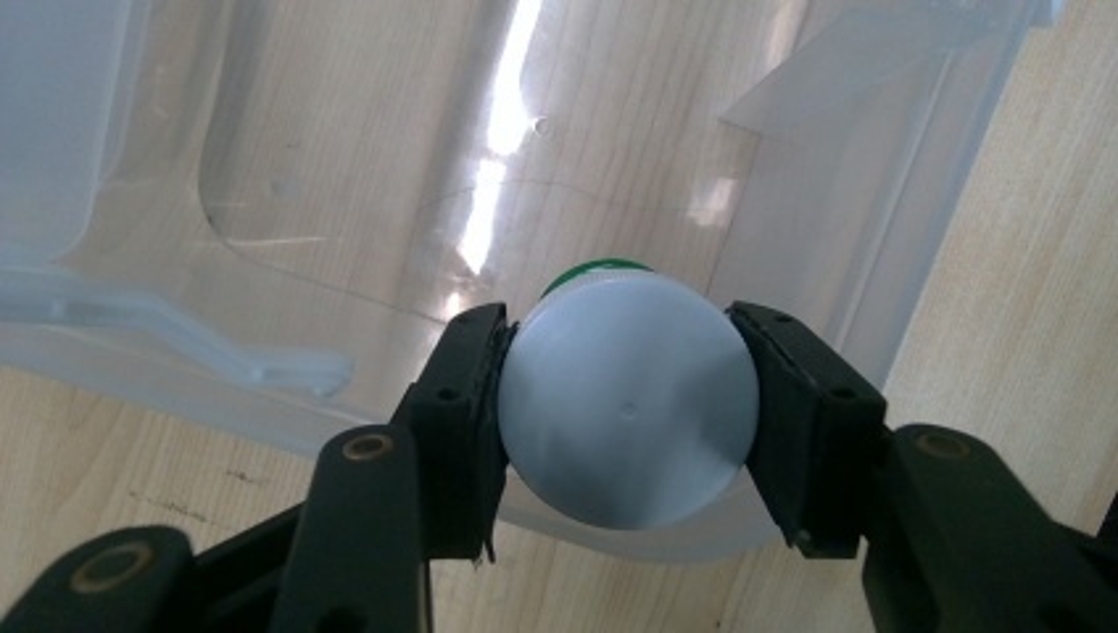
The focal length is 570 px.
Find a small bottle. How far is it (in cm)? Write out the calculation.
Pixel: (628, 396)
Endpoints: (499, 398), (758, 398)
Size in pixels = 758 - 499 = 259 px
Actual size ≈ 3.7 cm
Distance = focal length * actual size / size in pixels = 570 * 3.7 / 259 = 8.1 cm
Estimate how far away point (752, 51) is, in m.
0.180
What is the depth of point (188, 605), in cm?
5.6
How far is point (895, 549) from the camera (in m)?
0.067
